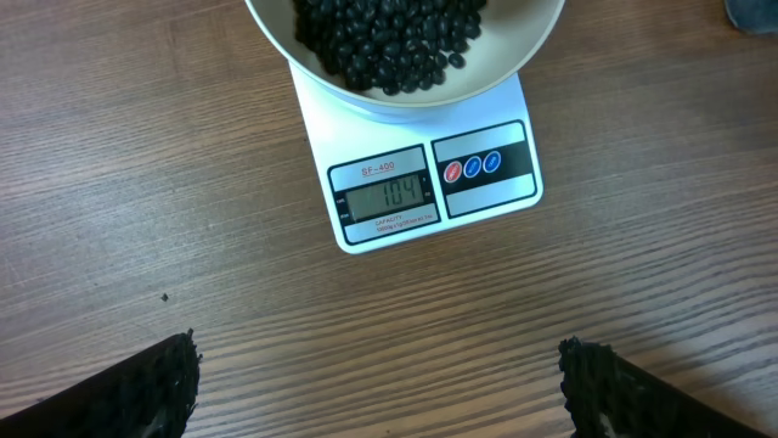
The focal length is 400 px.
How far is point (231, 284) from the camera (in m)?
0.279
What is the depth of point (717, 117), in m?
0.313
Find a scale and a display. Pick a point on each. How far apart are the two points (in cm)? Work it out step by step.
Scale: at (430, 170), depth ≈ 27.2 cm
Display: at (393, 195), depth ≈ 27.2 cm
Gap in the image plane ≈ 3.1 cm
Depth gap = 27.2 - 27.2 = 0.0 cm
Distance = √(gap in the image plane² + depth gap²) = √(3.1² + 0.0²) = 3.1 cm
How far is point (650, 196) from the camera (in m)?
0.307
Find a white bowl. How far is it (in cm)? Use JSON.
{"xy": [519, 20], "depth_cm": 22.2}
